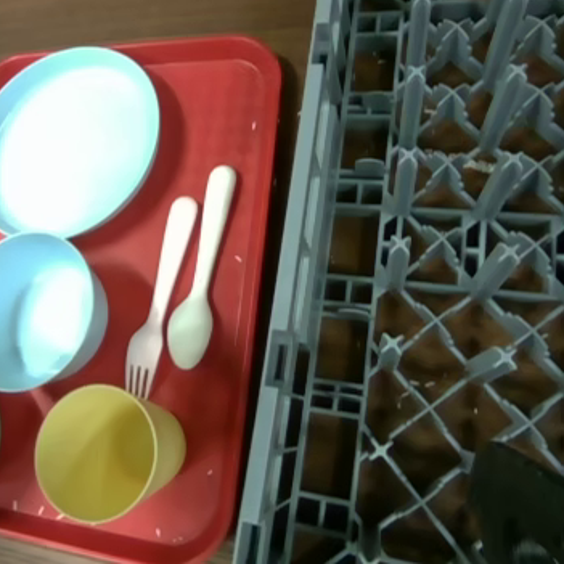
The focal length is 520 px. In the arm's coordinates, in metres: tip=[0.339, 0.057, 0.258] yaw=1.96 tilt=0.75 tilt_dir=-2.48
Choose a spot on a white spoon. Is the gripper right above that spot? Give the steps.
White spoon: pixel (200, 275)
Spot straight below the gripper: (320, 440)
Gap right in the picture: about -0.083 m
Gap up in the picture: about 0.116 m
Picture right, in the arm's axes = (cos(yaw), sin(yaw)) = (cos(1.96), sin(1.96)) = (-0.379, 0.925)
Picture up, in the arm's axes = (-sin(yaw), cos(yaw)) = (-0.925, -0.379)
Move = gap right * picture right + gap up * picture up = -0.083 * (-0.379, 0.925) + 0.116 * (-0.925, -0.379) = (-0.076, -0.121) m
Target = tip + move = (0.339, 0.057) + (-0.076, -0.121) = (0.263, -0.064) m
Distance to move = sqrt((-0.076)^2 + (-0.121)^2) = 0.143 m
Lined up (within 0.02 m)? 0.143 >= 0.02, so no
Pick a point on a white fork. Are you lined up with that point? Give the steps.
White fork: pixel (159, 299)
Spot straight below the gripper: (320, 440)
Gap right in the picture: about -0.115 m
Gap up in the picture: about 0.100 m
Picture right, in the arm's axes = (cos(yaw), sin(yaw)) = (cos(1.96), sin(1.96)) = (-0.379, 0.925)
Picture up, in the arm's axes = (-sin(yaw), cos(yaw)) = (-0.925, -0.379)
Move = gap right * picture right + gap up * picture up = -0.115 * (-0.379, 0.925) + 0.100 * (-0.925, -0.379) = (-0.049, -0.144) m
Target = tip + move = (0.339, 0.057) + (-0.049, -0.144) = (0.290, -0.087) m
Distance to move = sqrt((-0.049)^2 + (-0.144)^2) = 0.152 m
Lined up (within 0.02 m)? 0.152 >= 0.02, so no
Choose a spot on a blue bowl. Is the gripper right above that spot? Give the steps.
Blue bowl: pixel (26, 314)
Spot straight below the gripper: (320, 440)
Gap right in the picture: about -0.230 m
Gap up in the picture: about 0.094 m
Picture right, in the arm's axes = (cos(yaw), sin(yaw)) = (cos(1.96), sin(1.96)) = (-0.379, 0.925)
Picture up, in the arm's axes = (-sin(yaw), cos(yaw)) = (-0.925, -0.379)
Move = gap right * picture right + gap up * picture up = -0.230 * (-0.379, 0.925) + 0.094 * (-0.925, -0.379) = (0.000, -0.248) m
Target = tip + move = (0.339, 0.057) + (0.000, -0.248) = (0.339, -0.191) m
Distance to move = sqrt(0.000^2 + (-0.248)^2) = 0.248 m
Lined up (within 0.02 m)? 0.248 >= 0.02, so no
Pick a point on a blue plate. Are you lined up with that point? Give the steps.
Blue plate: pixel (68, 138)
Spot straight below the gripper: (320, 440)
Gap right in the picture: about -0.210 m
Gap up in the picture: about 0.254 m
Picture right, in the arm's axes = (cos(yaw), sin(yaw)) = (cos(1.96), sin(1.96)) = (-0.379, 0.925)
Picture up, in the arm's axes = (-sin(yaw), cos(yaw)) = (-0.925, -0.379)
Move = gap right * picture right + gap up * picture up = -0.210 * (-0.379, 0.925) + 0.254 * (-0.925, -0.379) = (-0.155, -0.291) m
Target = tip + move = (0.339, 0.057) + (-0.155, -0.291) = (0.184, -0.234) m
Distance to move = sqrt((-0.155)^2 + (-0.291)^2) = 0.330 m
Lined up (within 0.02 m)? 0.330 >= 0.02, so no
